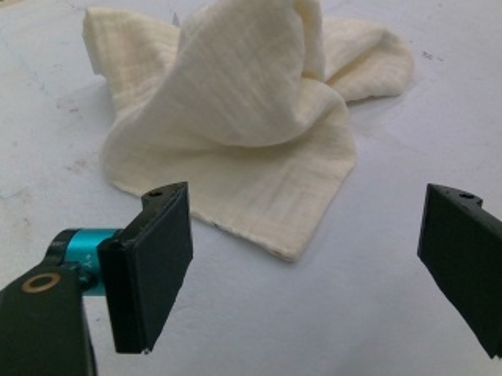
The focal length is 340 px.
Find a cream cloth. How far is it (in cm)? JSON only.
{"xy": [232, 86], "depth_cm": 15.0}
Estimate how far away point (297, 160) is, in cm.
19.0
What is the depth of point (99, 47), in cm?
20.1
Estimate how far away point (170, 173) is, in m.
0.19
